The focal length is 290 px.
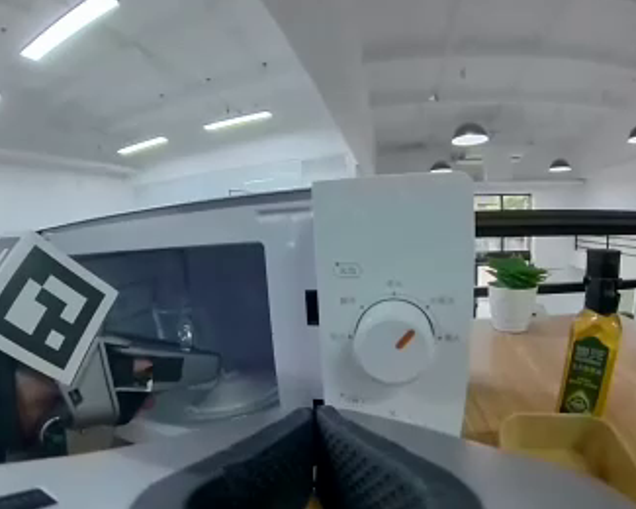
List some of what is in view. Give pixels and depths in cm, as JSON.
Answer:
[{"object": "control panel", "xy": [390, 314], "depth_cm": 13.8}]

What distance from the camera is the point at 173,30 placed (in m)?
3.096

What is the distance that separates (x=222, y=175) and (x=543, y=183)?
7793 millimetres

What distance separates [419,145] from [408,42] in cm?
358.8

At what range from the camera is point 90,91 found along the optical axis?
386.4cm

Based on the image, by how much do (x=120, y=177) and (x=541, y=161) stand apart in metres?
9.964

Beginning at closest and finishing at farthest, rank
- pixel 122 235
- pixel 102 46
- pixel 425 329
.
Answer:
pixel 425 329, pixel 122 235, pixel 102 46

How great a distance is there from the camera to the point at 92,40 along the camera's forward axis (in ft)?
9.193

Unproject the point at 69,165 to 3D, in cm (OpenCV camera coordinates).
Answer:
(-502.7, -183.2, 481.0)

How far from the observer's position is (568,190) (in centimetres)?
609.1

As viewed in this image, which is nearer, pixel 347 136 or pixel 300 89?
pixel 347 136

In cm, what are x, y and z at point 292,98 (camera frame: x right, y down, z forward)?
(-48.1, -299.4, 529.8)

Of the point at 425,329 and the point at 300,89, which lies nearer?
the point at 425,329

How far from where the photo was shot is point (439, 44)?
380.9cm

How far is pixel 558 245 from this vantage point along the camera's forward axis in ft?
20.445

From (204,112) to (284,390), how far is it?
6.359 metres

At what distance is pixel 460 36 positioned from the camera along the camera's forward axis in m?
3.569

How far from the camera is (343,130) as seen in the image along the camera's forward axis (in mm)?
3698
